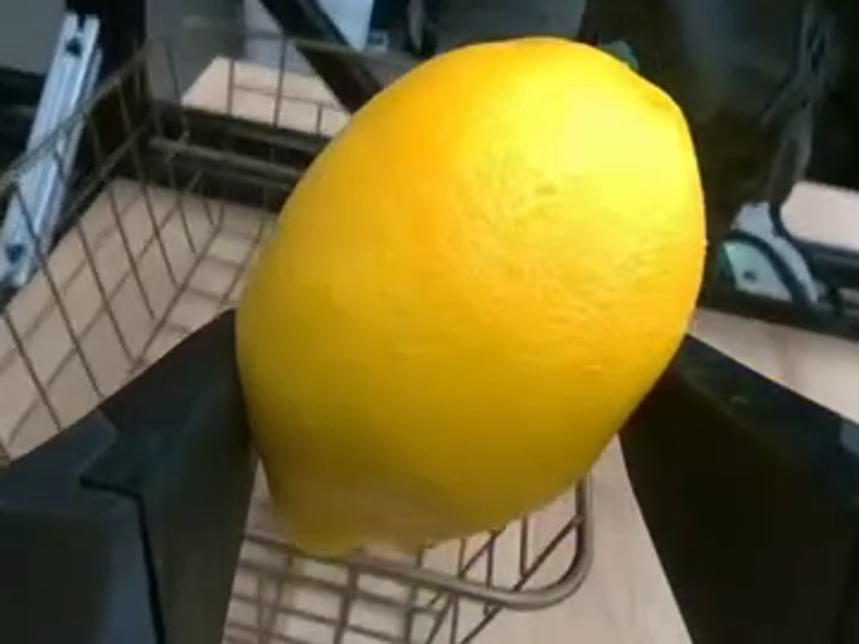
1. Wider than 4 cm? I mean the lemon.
yes
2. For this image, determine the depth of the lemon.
about 7.7 cm
